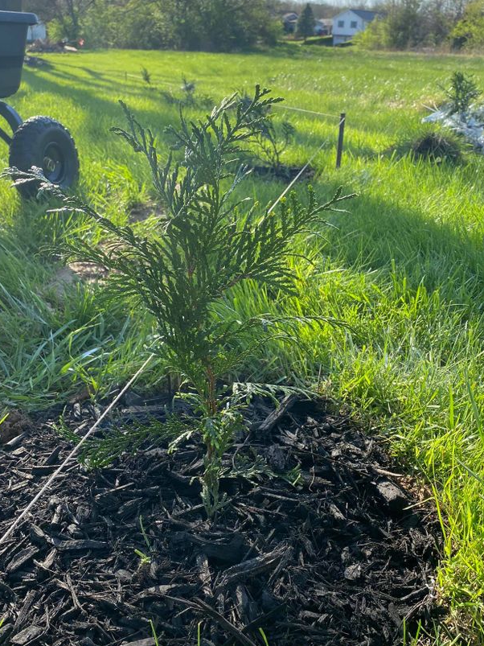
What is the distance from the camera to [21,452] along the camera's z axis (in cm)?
193

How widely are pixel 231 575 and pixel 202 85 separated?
13.8 meters

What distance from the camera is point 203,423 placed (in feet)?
4.92

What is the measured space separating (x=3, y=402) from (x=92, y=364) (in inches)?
16.1

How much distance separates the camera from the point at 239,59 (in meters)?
24.4

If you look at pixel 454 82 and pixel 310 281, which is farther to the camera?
pixel 454 82

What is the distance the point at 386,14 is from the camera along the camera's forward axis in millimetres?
48844

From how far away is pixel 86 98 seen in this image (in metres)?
9.95

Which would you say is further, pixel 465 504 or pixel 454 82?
pixel 454 82

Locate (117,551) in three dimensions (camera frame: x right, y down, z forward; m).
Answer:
(-0.34, 0.63, 1.47)

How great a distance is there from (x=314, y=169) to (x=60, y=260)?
2.80 m

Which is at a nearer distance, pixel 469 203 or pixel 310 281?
pixel 310 281

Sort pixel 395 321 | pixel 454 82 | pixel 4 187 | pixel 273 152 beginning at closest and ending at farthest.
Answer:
pixel 395 321, pixel 4 187, pixel 273 152, pixel 454 82

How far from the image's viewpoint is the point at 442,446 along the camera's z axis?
172cm

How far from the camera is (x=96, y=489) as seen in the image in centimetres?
169

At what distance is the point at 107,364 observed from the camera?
2325 millimetres

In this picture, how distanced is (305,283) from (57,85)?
11974mm

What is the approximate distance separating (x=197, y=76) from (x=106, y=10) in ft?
86.5

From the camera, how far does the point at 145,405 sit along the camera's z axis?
212cm

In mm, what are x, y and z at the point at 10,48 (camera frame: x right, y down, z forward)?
(-1849, -2195, 4119)

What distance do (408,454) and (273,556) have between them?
664mm

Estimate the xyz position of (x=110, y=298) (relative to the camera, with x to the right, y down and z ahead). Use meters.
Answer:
(-0.37, -0.07, 1.49)

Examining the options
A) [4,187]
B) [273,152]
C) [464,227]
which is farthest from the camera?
[273,152]
